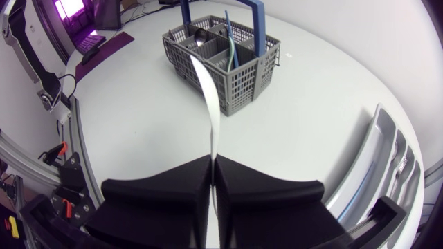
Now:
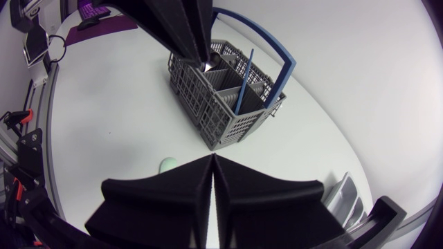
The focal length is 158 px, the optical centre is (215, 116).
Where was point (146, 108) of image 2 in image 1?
[161, 100]
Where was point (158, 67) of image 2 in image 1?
[162, 63]
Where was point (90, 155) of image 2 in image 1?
[123, 156]
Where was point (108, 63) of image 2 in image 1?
[118, 78]
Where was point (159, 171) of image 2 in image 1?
[183, 148]
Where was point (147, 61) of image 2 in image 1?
[152, 62]
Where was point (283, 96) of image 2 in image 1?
[276, 41]
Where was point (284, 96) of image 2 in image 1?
[277, 41]
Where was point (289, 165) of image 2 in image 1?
[313, 110]
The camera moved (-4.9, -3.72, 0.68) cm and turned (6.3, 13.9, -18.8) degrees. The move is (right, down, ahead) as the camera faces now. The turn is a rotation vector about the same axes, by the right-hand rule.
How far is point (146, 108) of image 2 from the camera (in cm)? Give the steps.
Same point in image 1: (161, 100)
Lens distortion: too large to triangulate
Depth ≈ 32.0 cm
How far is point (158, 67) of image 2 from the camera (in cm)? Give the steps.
Same point in image 1: (162, 63)
Lens distortion: too large to triangulate
Depth ≈ 41.5 cm
